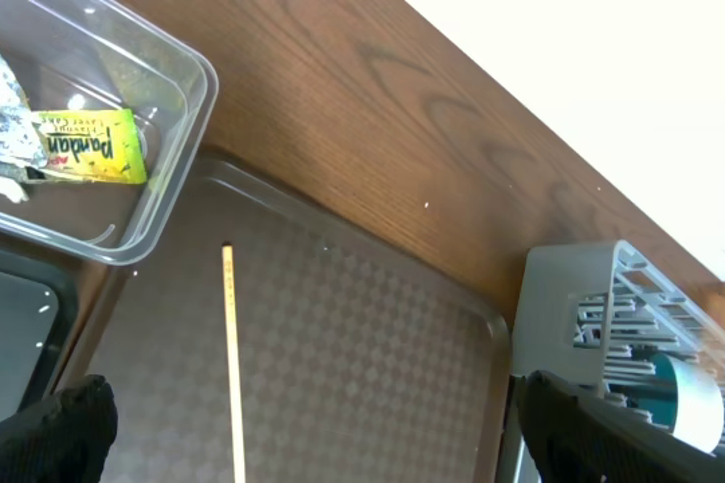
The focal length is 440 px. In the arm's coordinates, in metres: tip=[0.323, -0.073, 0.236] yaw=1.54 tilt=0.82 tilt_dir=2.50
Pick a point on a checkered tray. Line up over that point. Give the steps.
Checkered tray: at (373, 353)
Going straight down, the gripper lands at: (125, 344)
Gap right in the picture ≈ 0.215 m
Gap up in the picture ≈ -0.010 m
Picture right, in the arm's axes = (cos(yaw), sin(yaw)) = (cos(1.54), sin(1.54)) = (0.031, 1.000)
Picture up, in the arm's axes = (-sin(yaw), cos(yaw)) = (-1.000, 0.031)
Move = gap right * picture right + gap up * picture up = 0.215 * (0.031, 1.000) + (-0.010) * (-1.000, 0.031) = (0.017, 0.215) m
New position = tip + move = (0.323, -0.073) + (0.017, 0.215) = (0.340, 0.142) m
Length of the move = sqrt(0.017^2 + 0.215^2) = 0.216 m
Lined up before the move (within 0.02 m)? 0.216 >= 0.02, so no
